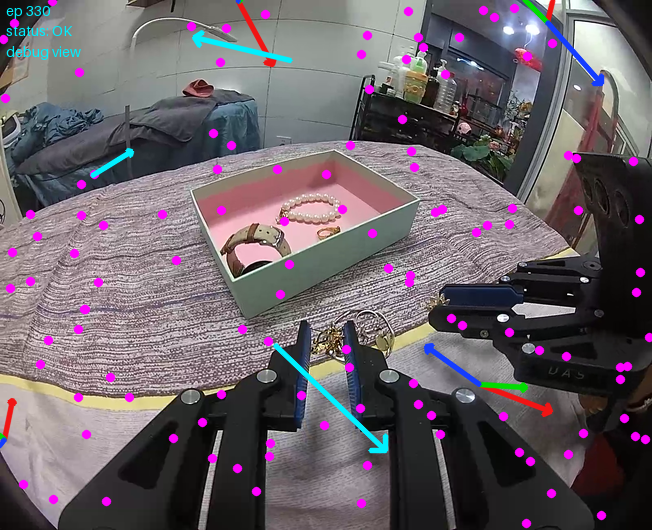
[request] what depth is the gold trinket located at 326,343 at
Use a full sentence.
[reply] The camera sees the gold trinket located at 326,343 at a depth of 12.6 cm.
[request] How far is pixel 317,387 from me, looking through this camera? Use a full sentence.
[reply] Pixel 317,387 sits 15.4 cm from the camera.
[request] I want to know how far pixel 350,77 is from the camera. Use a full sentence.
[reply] From the lens, pixel 350,77 is about 103.7 cm away.
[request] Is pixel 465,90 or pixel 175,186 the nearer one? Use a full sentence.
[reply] Between pixel 465,90 and pixel 175,186, the one more in the foreground is pixel 175,186.
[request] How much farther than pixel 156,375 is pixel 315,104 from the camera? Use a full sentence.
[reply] The depth offset of pixel 315,104 relative to pixel 156,375 is 100.7 cm.
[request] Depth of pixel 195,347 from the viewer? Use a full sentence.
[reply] From the viewpoint of this photo, pixel 195,347 is 16.4 cm away.
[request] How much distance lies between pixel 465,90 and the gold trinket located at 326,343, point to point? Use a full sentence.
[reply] Measured point to point, pixel 465,90 and the gold trinket located at 326,343 are 525.6 cm apart.
